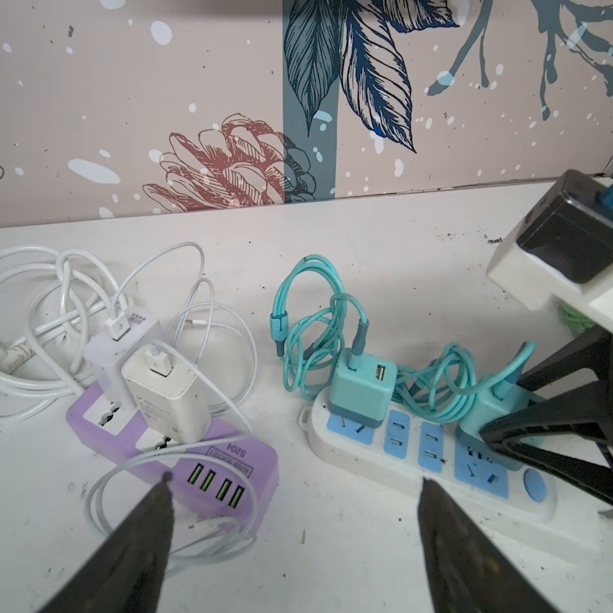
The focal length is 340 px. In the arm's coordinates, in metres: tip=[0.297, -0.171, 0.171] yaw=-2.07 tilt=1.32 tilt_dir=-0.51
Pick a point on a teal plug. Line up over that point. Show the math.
Teal plug: at (360, 392)
Spot straight below the gripper: (280, 611)
Error right in the picture ≈ 0.049 m
Error up in the picture ≈ 0.094 m
Picture right, in the arm's axes = (cos(yaw), sin(yaw)) = (cos(-2.07), sin(-2.07)) = (-0.479, -0.878)
Picture up, in the arm's axes = (-sin(yaw), cos(yaw)) = (0.878, -0.479)
Move = error right * picture right + error up * picture up = 0.049 * (-0.479, -0.878) + 0.094 * (0.878, -0.479) = (0.059, -0.088) m
New position = tip + move = (0.297, -0.171) + (0.059, -0.088) = (0.356, -0.259) m
Distance to move = sqrt(0.059^2 + (-0.088)^2) = 0.106 m
Lined up before moving (within 0.02 m)? 0.106 >= 0.02, so no
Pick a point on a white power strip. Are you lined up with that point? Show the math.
White power strip: at (531, 507)
Spot straight below the gripper: (280, 611)
Error right in the picture ≈ 0.157 m
Error up in the picture ≈ 0.044 m
Picture right, in the arm's axes = (cos(yaw), sin(yaw)) = (cos(-2.07), sin(-2.07)) = (-0.479, -0.878)
Picture up, in the arm's axes = (-sin(yaw), cos(yaw)) = (0.878, -0.479)
Move = error right * picture right + error up * picture up = 0.157 * (-0.479, -0.878) + 0.044 * (0.878, -0.479) = (-0.037, -0.159) m
New position = tip + move = (0.297, -0.171) + (-0.037, -0.159) = (0.260, -0.330) m
Distance to move = sqrt((-0.037)^2 + (-0.159)^2) = 0.163 m
Lined up (within 0.02 m)? 0.163 >= 0.02, so no
